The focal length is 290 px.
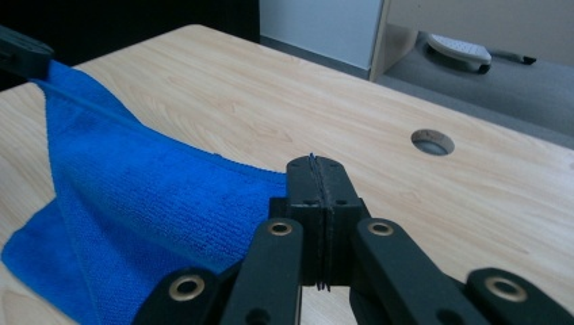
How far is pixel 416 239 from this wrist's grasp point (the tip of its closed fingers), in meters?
0.191

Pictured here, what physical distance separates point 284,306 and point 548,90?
205.1 cm

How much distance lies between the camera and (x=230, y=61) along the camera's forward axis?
1.672ft

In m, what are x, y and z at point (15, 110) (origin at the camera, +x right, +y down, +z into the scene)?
(-0.378, -0.074, 0.408)

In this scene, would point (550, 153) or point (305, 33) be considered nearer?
point (550, 153)

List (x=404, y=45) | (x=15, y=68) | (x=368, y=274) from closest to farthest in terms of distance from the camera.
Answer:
(x=368, y=274), (x=15, y=68), (x=404, y=45)

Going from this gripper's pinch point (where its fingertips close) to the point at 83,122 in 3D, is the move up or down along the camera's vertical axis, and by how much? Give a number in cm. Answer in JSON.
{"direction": "up", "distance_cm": 3.6}

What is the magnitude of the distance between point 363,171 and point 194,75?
319 millimetres

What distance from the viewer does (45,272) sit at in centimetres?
23.5

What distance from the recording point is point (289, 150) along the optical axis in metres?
0.343

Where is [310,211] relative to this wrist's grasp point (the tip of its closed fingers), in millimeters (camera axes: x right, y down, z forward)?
(-2, 5, -33)

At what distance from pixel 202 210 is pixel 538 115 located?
175.5 centimetres

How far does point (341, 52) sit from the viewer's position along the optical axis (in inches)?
63.27

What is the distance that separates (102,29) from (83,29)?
0.240 feet

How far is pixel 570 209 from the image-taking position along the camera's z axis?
0.281 metres

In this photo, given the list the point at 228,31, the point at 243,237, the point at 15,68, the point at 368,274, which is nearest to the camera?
the point at 368,274

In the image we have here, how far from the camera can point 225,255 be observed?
0.109 m

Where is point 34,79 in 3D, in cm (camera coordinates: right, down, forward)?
(-19.2, -6.4, 22.3)

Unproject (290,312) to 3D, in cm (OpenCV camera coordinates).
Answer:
(0.1, 2.4, 4.8)

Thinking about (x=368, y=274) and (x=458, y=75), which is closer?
(x=368, y=274)

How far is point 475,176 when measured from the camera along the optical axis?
31.2 centimetres

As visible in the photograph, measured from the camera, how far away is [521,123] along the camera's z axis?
132.0 cm

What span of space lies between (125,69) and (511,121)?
1556mm

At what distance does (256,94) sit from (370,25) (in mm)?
1231

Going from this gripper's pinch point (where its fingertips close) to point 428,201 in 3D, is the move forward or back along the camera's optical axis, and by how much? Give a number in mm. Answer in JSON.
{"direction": "forward", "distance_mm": 177}

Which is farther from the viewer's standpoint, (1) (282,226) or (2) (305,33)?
(2) (305,33)

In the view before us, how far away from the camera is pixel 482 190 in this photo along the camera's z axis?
29.8 centimetres
